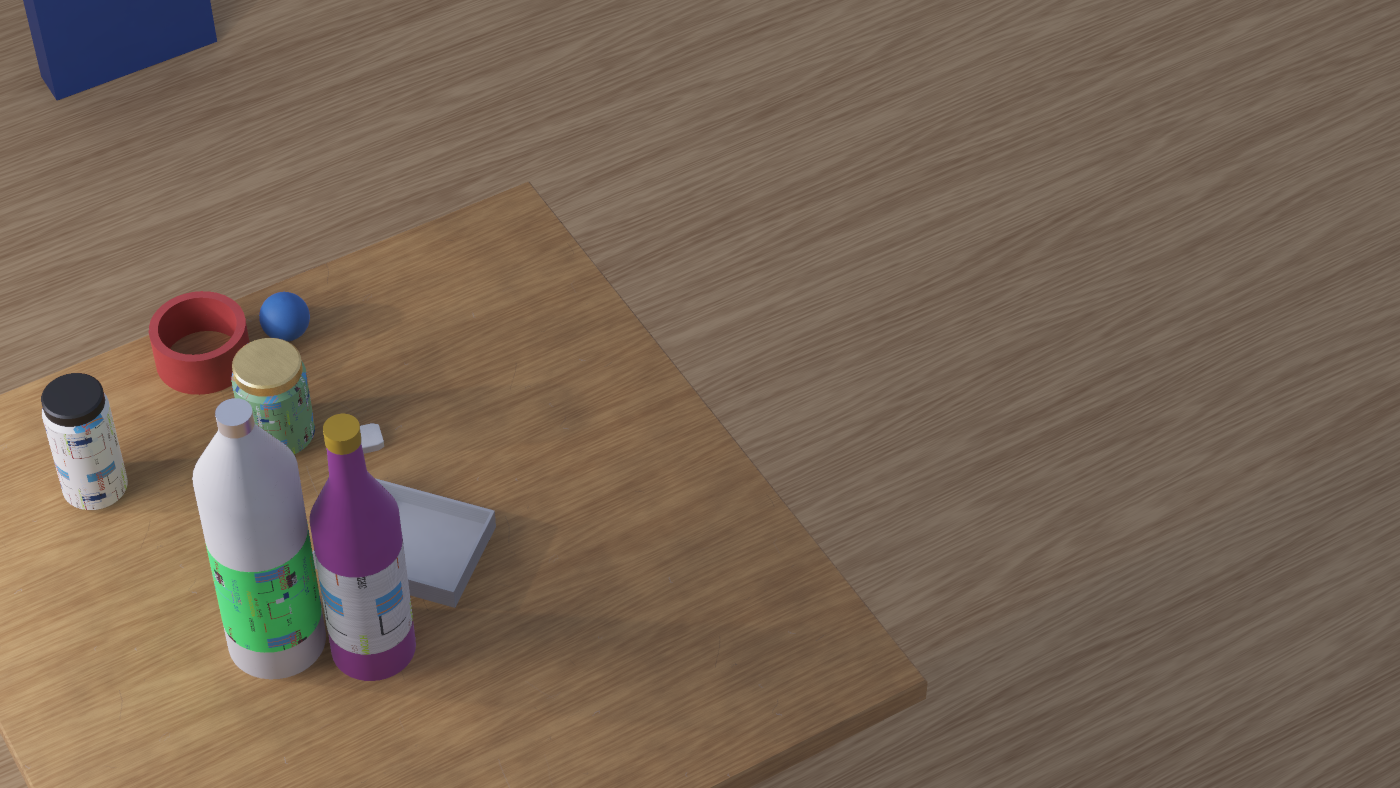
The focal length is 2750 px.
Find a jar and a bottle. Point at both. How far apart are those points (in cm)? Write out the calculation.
Jar: pixel (83, 441), depth ≈ 249.7 cm
Bottle: pixel (259, 547), depth ≈ 230.8 cm
Gap across the image ≈ 20.9 cm
Depth gap = 249.7 − 230.8 = 18.9 cm
Distance = √(gap across the image² + depth gap²) = √(20.9² + 18.9²) = 28.2 cm
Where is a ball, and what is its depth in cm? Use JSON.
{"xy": [284, 316], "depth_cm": 268.2}
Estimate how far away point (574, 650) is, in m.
2.47
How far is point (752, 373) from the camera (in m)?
3.66
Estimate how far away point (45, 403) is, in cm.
248.4
